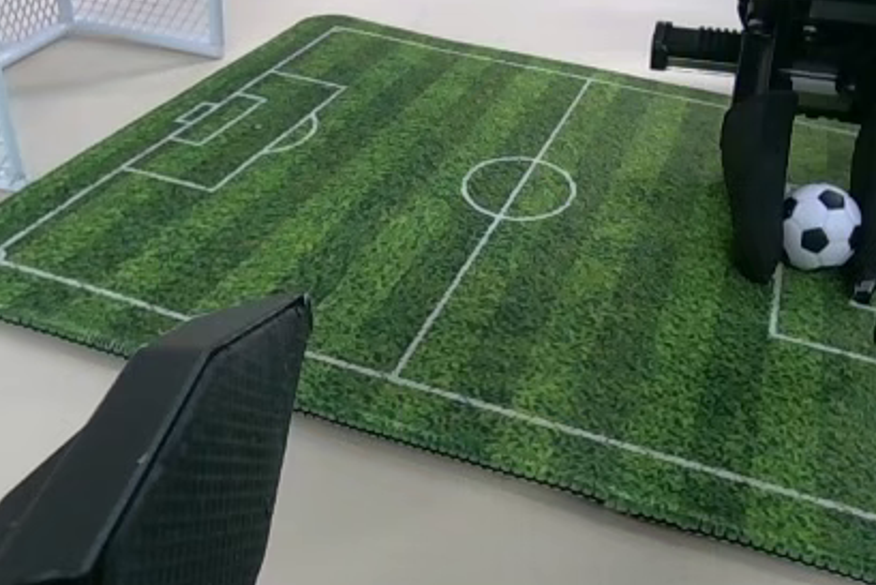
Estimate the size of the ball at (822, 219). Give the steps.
Real size ~ 2.2 cm
Edges: (822, 183), (822, 268)
Size in pixels = 268 - 183 = 85 px
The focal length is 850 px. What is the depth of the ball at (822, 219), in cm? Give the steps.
Distance from the camera = focal length * real size / size in pixels = 850 * 2.2 / 85 = 22.0 cm
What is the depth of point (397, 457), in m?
0.16
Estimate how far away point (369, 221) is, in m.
0.22
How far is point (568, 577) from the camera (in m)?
0.14
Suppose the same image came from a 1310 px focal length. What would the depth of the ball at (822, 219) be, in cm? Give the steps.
Distance from the camera = focal length * real size / size in pixels = 1310 * 2.2 / 85 = 33.9 cm
